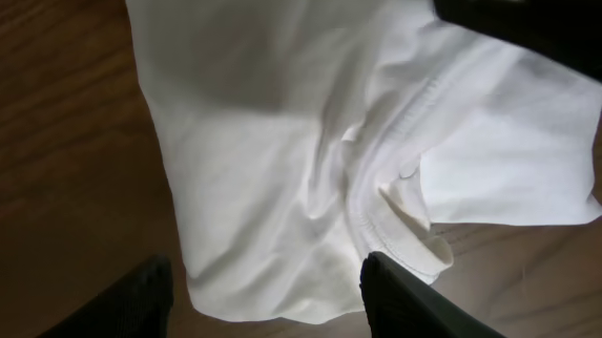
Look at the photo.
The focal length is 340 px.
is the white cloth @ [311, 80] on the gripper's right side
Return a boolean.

true

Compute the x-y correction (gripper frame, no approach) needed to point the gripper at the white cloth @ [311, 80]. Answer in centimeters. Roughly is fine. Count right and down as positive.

[2, -3]

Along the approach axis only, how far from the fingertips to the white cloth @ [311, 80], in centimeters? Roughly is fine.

10

